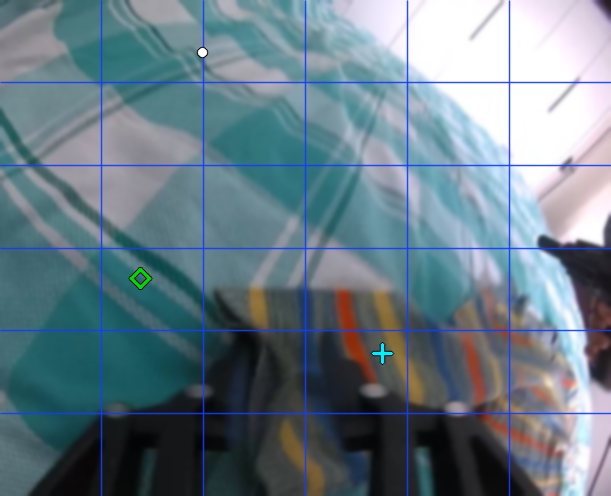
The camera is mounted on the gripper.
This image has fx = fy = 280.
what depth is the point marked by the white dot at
Estimated at 19.3 cm.

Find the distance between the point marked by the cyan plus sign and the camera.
The depth is 12.9 cm.

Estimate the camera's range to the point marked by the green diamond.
9.2 cm or so.

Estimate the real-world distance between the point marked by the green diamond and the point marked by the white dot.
roughly 21.7 cm

